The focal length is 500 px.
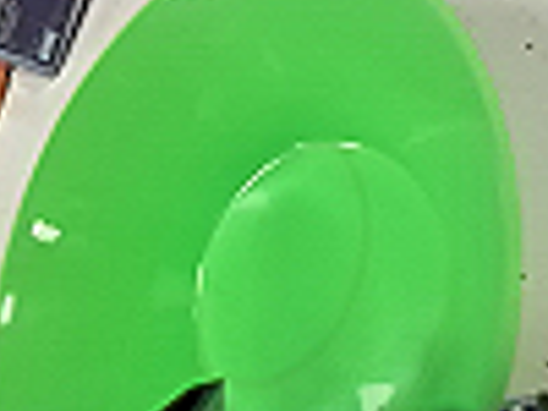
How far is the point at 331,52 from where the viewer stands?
16.5cm

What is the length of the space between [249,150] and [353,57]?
70mm

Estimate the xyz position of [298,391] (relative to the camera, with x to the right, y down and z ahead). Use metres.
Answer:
(0.009, 0.066, 0.178)

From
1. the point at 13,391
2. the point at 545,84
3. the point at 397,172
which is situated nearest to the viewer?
the point at 545,84

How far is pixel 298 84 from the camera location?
0.185 m

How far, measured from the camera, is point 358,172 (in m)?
0.182

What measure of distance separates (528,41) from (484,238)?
0.088m

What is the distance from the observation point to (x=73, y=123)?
211 millimetres

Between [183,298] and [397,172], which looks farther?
[183,298]

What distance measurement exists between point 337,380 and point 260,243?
64 millimetres

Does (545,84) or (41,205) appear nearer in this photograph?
(545,84)

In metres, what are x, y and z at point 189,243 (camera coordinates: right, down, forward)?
(-0.037, 0.017, 0.226)

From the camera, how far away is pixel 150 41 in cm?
19.5

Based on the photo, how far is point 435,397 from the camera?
131 millimetres

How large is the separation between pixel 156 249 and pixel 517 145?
15.2 cm

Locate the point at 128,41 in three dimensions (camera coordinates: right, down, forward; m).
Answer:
(-0.057, -0.065, 0.198)

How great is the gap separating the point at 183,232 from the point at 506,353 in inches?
6.52

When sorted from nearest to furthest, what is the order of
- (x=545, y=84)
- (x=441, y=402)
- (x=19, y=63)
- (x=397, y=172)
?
(x=441, y=402)
(x=545, y=84)
(x=397, y=172)
(x=19, y=63)

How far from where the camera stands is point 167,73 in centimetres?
20.0

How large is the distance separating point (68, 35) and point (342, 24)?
0.333 m

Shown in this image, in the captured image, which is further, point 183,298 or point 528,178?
point 183,298

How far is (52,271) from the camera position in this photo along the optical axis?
0.694 ft

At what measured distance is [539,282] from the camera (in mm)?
134
